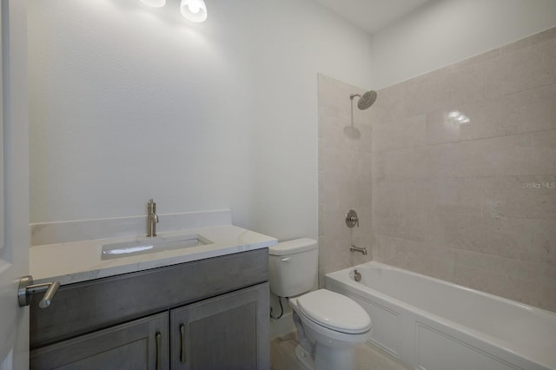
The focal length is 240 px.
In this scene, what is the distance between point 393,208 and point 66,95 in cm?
248

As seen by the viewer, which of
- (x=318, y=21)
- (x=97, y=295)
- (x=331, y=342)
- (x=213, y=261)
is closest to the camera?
(x=97, y=295)

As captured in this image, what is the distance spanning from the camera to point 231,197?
1.59 meters

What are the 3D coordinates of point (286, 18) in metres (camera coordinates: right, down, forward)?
(0.06, -1.29, 1.85)

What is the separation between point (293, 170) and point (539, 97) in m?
1.65

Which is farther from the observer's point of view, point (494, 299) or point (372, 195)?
point (372, 195)

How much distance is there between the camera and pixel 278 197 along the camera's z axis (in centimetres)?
181

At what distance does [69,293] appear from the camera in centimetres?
72

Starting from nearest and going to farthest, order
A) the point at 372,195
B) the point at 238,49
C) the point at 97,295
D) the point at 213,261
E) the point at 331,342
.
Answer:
the point at 97,295 < the point at 213,261 < the point at 331,342 < the point at 238,49 < the point at 372,195

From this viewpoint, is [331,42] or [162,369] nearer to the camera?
[162,369]

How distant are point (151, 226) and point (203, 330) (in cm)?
60

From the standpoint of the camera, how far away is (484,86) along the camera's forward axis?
5.73 feet

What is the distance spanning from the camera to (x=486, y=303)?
5.53ft

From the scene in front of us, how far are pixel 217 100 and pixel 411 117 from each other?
1.71 meters

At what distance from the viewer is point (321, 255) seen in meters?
2.04

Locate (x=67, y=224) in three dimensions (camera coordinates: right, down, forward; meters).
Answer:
(-0.98, 0.18, 1.11)

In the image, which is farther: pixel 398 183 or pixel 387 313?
pixel 398 183

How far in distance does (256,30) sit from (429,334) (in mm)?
2286

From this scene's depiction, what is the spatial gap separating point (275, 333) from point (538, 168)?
6.87 ft

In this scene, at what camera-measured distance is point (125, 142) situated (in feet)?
4.11

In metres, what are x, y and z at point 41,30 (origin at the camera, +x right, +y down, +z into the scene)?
(-1.06, -0.69, 1.07)

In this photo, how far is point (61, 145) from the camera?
1113 millimetres

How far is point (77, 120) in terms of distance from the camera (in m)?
1.15
